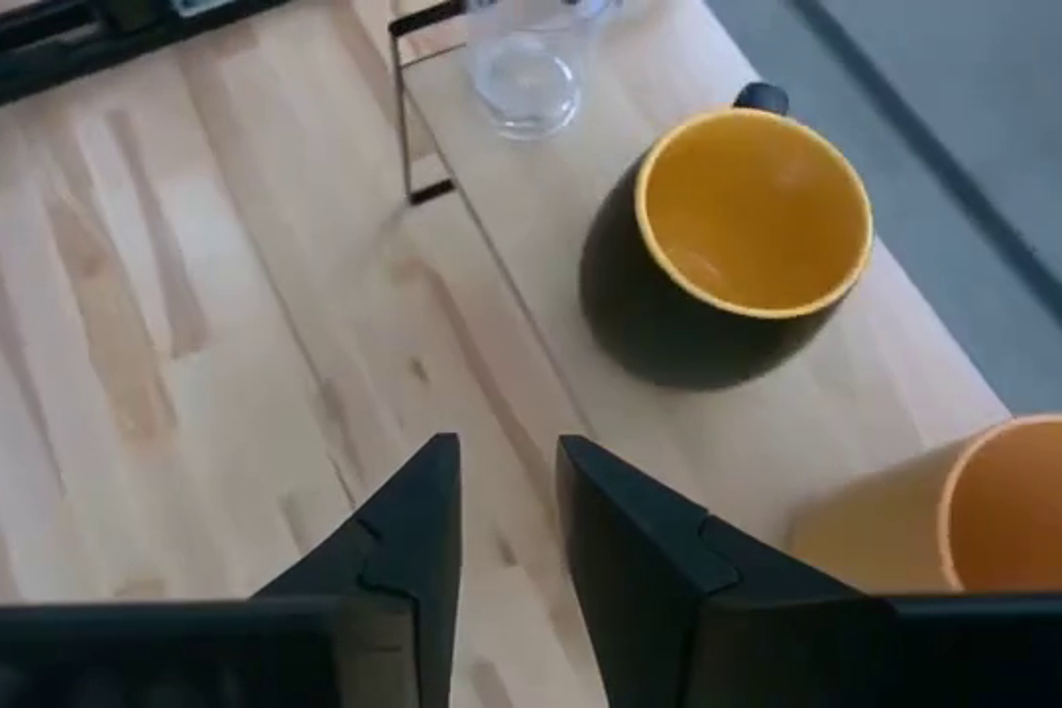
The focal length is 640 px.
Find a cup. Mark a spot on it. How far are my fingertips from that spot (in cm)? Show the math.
Where the fingertips would meet: pixel (526, 465), depth ≈ 10.9 cm
Cup: pixel (730, 235), depth ≈ 28.6 cm
Ahead = object depth - fingertip depth = 28.6 - 10.9 = 17.7 cm
Right of the fingertips ≈ 10.9 cm
Down from the fingertips ≈ -7.2 cm
Distance = sqrt(ahead^2 + right^2 + down^2) = sqrt(17.7^2 + 10.9^2 + (-7.2)^2) = 22.0 cm
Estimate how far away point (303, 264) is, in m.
0.505
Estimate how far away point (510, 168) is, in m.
0.363
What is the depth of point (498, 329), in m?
0.491
